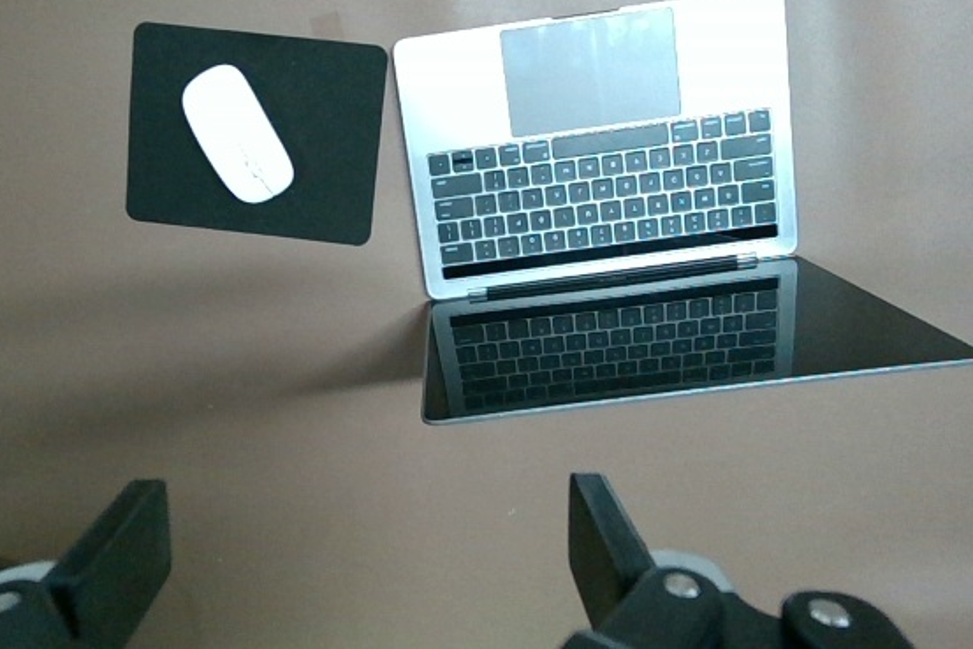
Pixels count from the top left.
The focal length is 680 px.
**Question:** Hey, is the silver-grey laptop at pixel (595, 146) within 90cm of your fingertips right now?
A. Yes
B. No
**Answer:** A

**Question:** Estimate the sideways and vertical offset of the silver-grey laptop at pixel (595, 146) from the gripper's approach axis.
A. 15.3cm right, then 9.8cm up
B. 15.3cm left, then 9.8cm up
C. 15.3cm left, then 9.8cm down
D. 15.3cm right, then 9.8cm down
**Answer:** A

